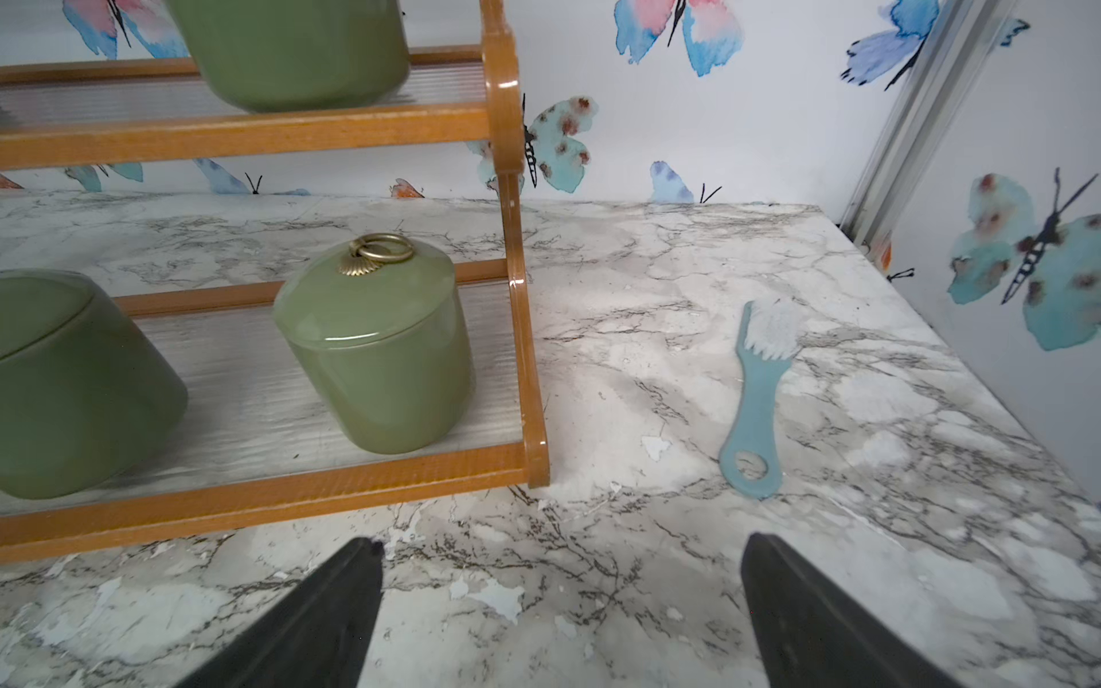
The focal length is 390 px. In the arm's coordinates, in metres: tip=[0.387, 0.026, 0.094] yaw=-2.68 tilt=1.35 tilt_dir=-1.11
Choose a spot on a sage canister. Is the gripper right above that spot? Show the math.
Sage canister: at (369, 311)
Where the gripper would land: (555, 666)
Offset right in the image: about -0.072 m
Offset up in the image: about 0.079 m
Image right, in the arm's axes = (cos(yaw), sin(yaw)) = (cos(-2.68), sin(-2.68)) = (-0.895, -0.445)
Image up, in the arm's axes = (-sin(yaw), cos(yaw)) = (0.445, -0.895)
Move = offset right * image right + offset up * image up = -0.072 * (-0.895, -0.445) + 0.079 * (0.445, -0.895) = (0.100, -0.039) m
Target = tip + move = (0.387, 0.026) + (0.100, -0.039) = (0.487, -0.013) m
Distance to move = sqrt(0.100^2 + (-0.039)^2) = 0.107 m
Lined up (within 0.02 m)? 0.107 >= 0.02, so no
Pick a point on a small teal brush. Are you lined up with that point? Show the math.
Small teal brush: at (770, 323)
Where the gripper would land: (555, 666)
Offset right in the image: about 0.165 m
Offset up in the image: about 0.196 m
Image right, in the arm's axes = (cos(yaw), sin(yaw)) = (cos(-2.68), sin(-2.68)) = (-0.895, -0.445)
Image up, in the arm's axes = (-sin(yaw), cos(yaw)) = (0.445, -0.895)
Move = offset right * image right + offset up * image up = 0.165 * (-0.895, -0.445) + 0.196 * (0.445, -0.895) = (-0.060, -0.249) m
Target = tip + move = (0.387, 0.026) + (-0.060, -0.249) = (0.327, -0.223) m
Distance to move = sqrt((-0.060)^2 + (-0.249)^2) = 0.256 m
Lined up (within 0.02 m)? 0.256 >= 0.02, so no
